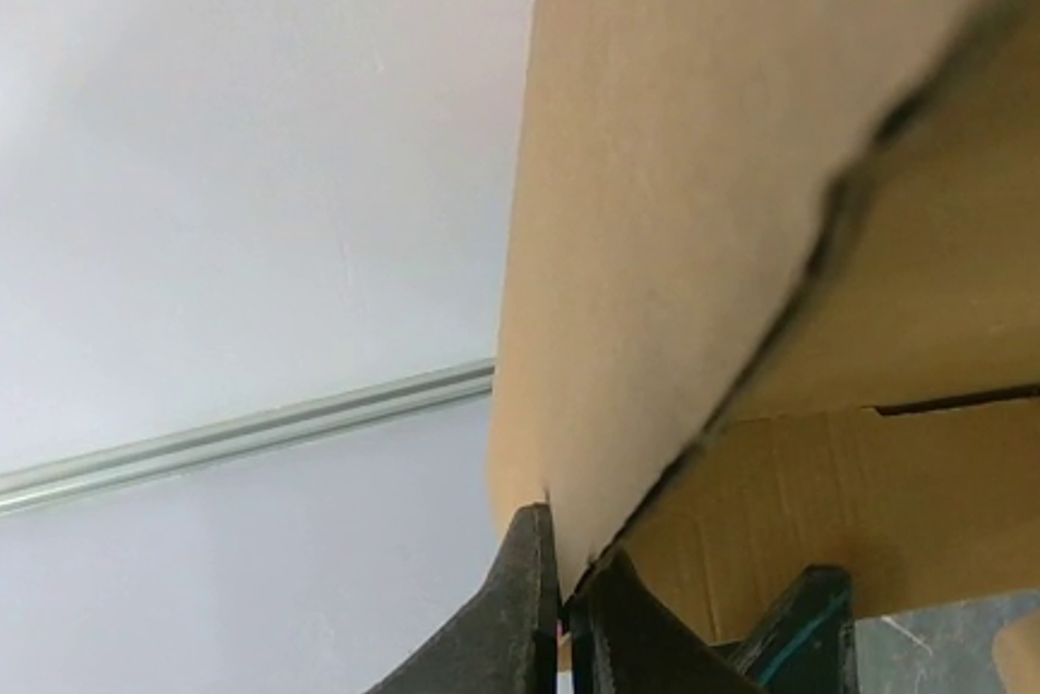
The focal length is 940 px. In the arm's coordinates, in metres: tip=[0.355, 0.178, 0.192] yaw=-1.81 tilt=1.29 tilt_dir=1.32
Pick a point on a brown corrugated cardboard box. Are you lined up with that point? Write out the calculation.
Brown corrugated cardboard box: pixel (933, 241)
Where the gripper would land if it went straight down: right of the picture
Error right in the picture ~ -0.048 m
Error up in the picture ~ -0.002 m
Picture right, in the arm's axes = (cos(yaw), sin(yaw)) = (cos(-1.81), sin(-1.81)) = (-0.237, -0.972)
Picture up, in the arm's axes = (-sin(yaw), cos(yaw)) = (0.972, -0.237)
Move = error right * picture right + error up * picture up = -0.048 * (-0.237, -0.972) + (-0.002) * (0.972, -0.237) = (0.009, 0.047) m
Goal = tip + move = (0.355, 0.178) + (0.009, 0.047) = (0.364, 0.225) m
Distance to move = sqrt(0.009**2 + 0.047**2) = 0.048 m
Lined up (within 0.02 m)? 0.048 >= 0.02, so no
